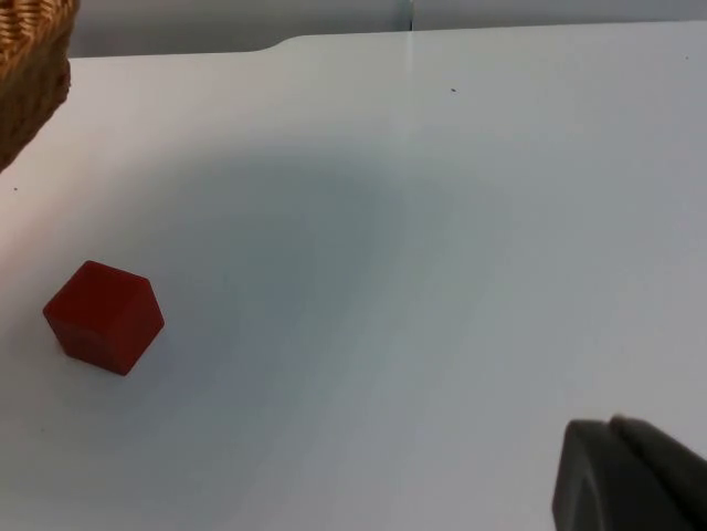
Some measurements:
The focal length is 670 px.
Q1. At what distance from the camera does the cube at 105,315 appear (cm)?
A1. about 43.0 centimeters

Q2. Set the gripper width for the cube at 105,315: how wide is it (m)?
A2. about 0.067 meters

